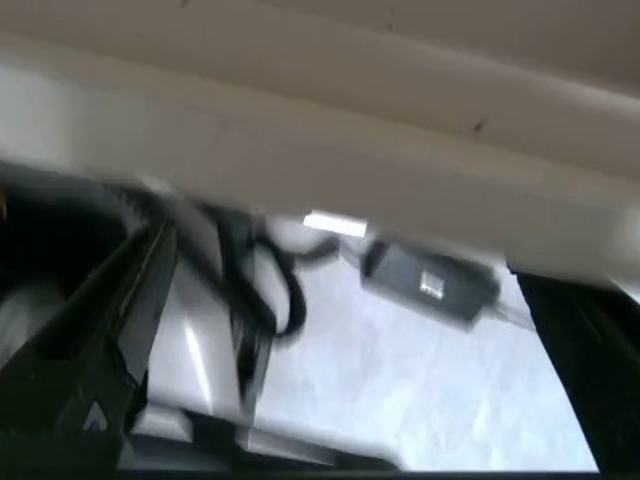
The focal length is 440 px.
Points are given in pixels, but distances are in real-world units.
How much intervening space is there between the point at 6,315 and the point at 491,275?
2.068 ft

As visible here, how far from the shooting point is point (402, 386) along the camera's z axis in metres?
0.826

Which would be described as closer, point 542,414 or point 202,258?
point 202,258

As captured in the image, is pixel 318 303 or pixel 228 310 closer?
pixel 228 310

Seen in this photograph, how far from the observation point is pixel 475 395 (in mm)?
833

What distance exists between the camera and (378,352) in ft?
2.604

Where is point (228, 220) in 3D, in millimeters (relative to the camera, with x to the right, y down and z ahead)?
(-91, -19, 427)

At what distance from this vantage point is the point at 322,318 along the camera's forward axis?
2.498 feet

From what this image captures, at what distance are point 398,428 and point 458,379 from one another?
166 millimetres

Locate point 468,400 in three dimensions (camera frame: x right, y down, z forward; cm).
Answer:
(28.5, 30.9, 83.9)

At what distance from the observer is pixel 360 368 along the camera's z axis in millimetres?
810

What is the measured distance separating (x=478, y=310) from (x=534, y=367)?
21.7 centimetres

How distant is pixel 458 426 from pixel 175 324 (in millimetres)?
651

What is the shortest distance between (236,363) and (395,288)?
28.9 centimetres

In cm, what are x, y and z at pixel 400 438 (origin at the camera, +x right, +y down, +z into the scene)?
(16.3, 40.4, 88.5)

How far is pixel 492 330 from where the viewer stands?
30.43 inches

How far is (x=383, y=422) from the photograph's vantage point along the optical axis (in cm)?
86.8

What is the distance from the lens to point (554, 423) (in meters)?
0.861

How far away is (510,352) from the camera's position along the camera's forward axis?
794 mm

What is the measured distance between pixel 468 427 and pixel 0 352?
0.829 m

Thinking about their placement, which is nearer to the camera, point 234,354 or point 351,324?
point 234,354
